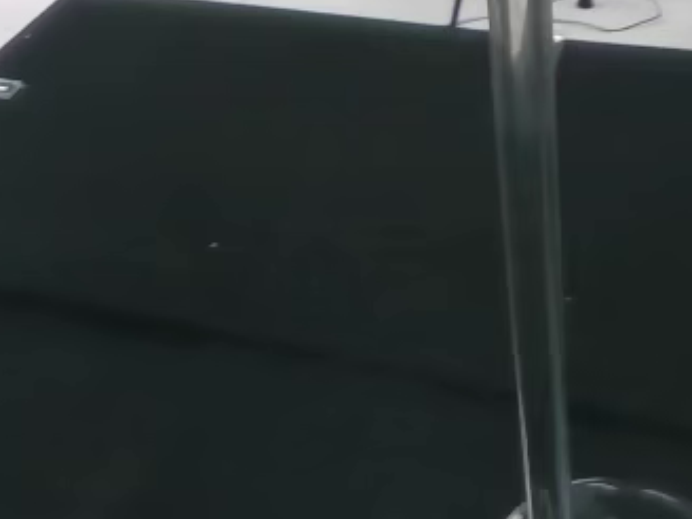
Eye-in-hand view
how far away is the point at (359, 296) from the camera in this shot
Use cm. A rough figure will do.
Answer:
Approximately 62 cm
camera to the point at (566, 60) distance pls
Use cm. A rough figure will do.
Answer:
Approximately 80 cm
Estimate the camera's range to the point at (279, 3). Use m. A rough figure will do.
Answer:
Approximately 2.62 m
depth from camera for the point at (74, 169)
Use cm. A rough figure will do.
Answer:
Approximately 72 cm
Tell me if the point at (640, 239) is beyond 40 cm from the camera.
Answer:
Yes
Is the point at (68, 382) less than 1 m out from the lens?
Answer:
Yes
